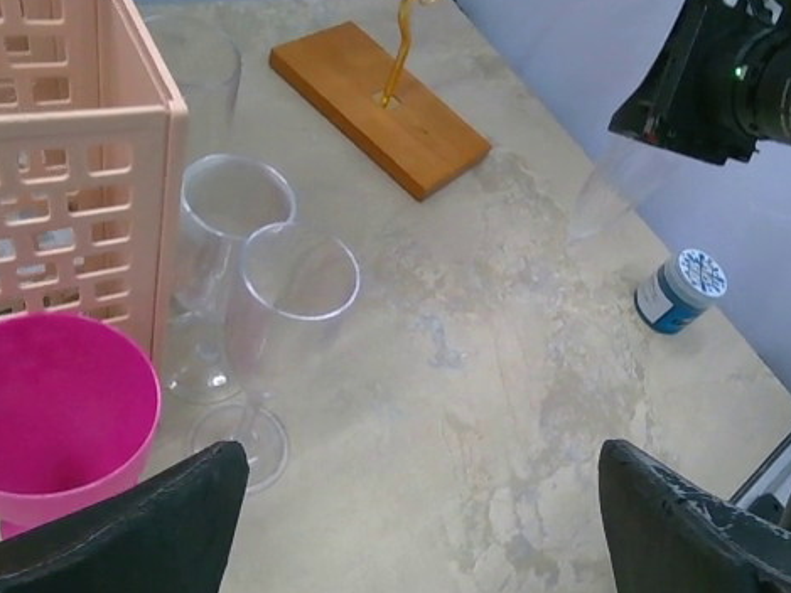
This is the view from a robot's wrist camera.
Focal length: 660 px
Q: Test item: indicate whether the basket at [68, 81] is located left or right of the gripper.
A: left
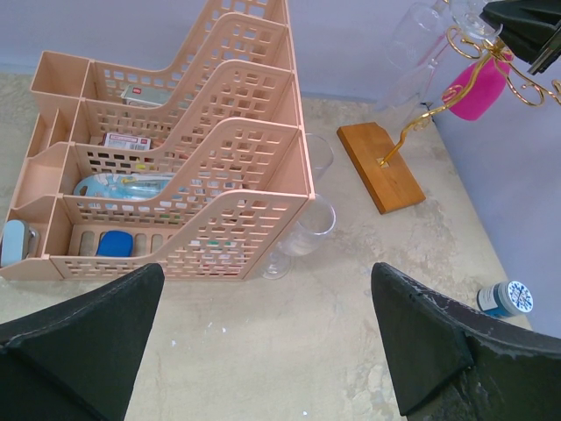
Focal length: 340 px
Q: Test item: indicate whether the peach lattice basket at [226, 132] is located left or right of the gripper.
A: left
